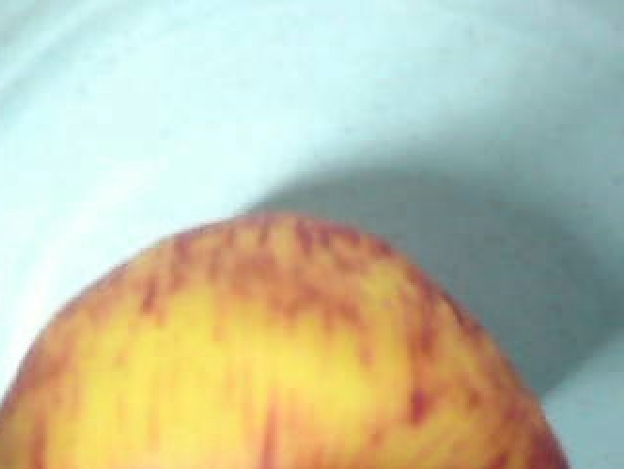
Which is closer: point column 22, row 460, point column 533, row 16? point column 22, row 460
Which is closer: point column 545, row 316, point column 312, row 415? point column 312, row 415
depth of point column 97, row 61 0.128 m
how about point column 196, row 51, is it farther than 0.22 m from the camera nope
